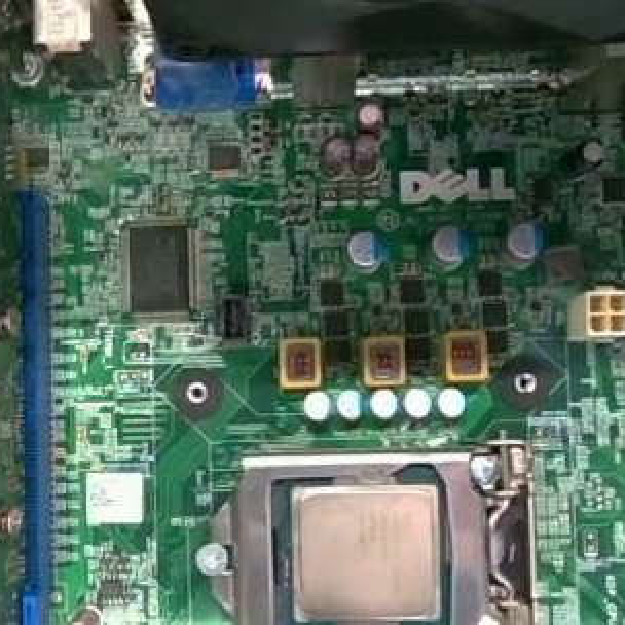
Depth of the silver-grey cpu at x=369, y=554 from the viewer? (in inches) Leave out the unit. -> 7.1
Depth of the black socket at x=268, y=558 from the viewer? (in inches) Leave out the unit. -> 7.2
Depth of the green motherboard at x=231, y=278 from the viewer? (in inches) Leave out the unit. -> 7.5
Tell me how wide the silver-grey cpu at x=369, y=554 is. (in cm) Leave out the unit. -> 3.3
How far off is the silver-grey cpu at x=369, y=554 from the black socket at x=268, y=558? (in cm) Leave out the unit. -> 2.2
